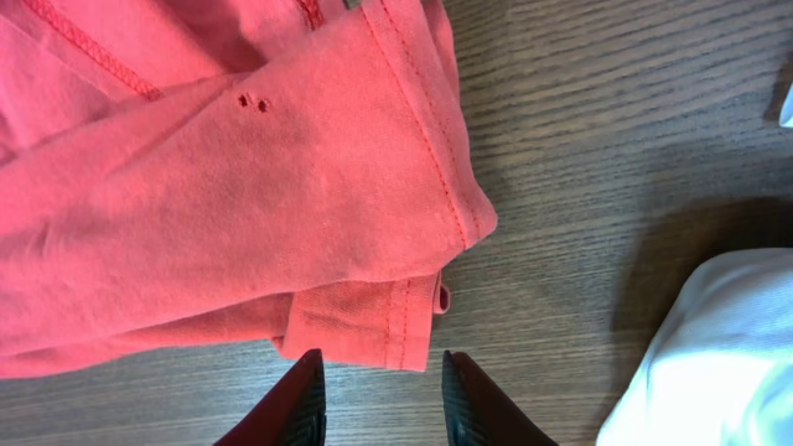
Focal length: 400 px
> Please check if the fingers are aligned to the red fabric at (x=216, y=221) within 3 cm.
Nope.
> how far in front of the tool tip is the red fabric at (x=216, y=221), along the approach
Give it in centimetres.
Approximately 4.7 cm.
